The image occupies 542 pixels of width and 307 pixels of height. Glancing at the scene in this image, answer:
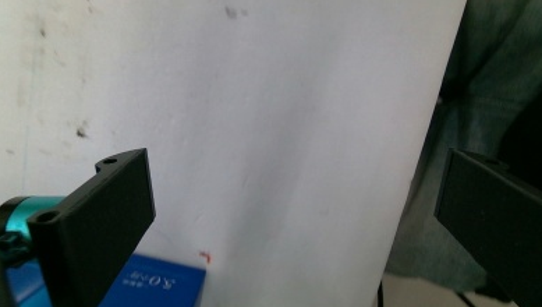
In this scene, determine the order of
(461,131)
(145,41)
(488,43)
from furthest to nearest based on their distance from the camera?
(461,131) → (488,43) → (145,41)

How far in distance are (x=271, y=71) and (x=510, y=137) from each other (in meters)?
0.269

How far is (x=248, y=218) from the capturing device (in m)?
0.239

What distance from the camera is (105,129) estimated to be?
0.745 feet

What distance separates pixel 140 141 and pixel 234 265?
124 mm

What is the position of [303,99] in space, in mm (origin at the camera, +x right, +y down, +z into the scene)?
(24, -40, 226)

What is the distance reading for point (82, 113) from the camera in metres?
0.225

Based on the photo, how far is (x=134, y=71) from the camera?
22.1cm

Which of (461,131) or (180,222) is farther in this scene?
(461,131)

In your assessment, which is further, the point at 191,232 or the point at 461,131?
the point at 461,131

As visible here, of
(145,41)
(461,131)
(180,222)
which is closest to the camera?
(145,41)

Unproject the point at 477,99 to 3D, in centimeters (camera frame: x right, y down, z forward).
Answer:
(23.3, -6.0, 34.2)

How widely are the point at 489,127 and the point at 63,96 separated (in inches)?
15.99

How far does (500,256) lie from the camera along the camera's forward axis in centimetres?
7.6

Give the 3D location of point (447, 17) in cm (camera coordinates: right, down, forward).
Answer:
(12.8, -9.8, 21.8)

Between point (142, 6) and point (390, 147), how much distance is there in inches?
8.26

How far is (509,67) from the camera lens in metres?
0.317

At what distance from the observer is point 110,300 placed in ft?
0.612

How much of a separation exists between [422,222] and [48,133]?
35.9 cm

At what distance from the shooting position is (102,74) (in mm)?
221

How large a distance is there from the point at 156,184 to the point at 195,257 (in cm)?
6.7

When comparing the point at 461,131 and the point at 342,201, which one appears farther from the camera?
the point at 461,131

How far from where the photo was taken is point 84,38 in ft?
0.710
